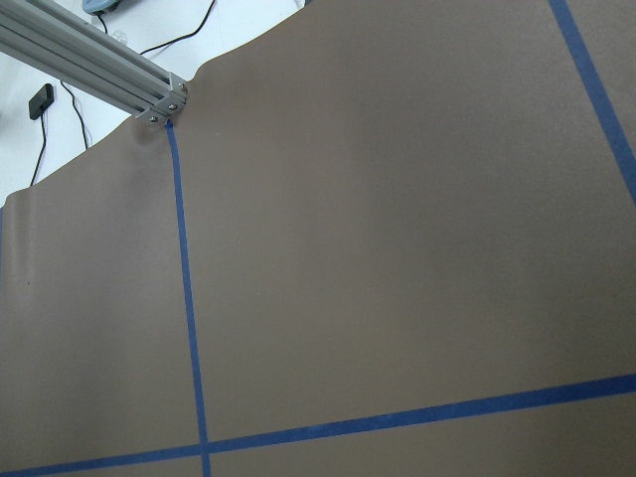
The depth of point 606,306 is 28.6 cm.
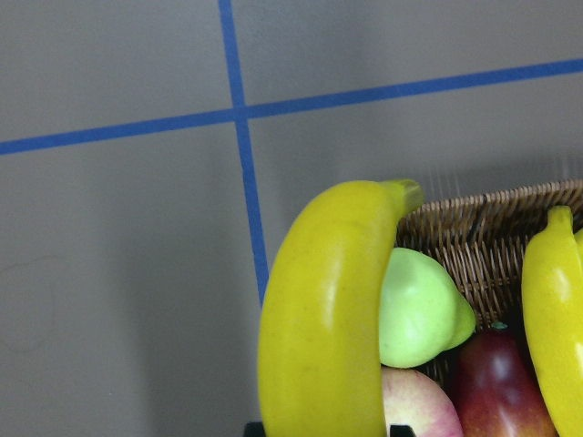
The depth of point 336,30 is 32.4 cm.
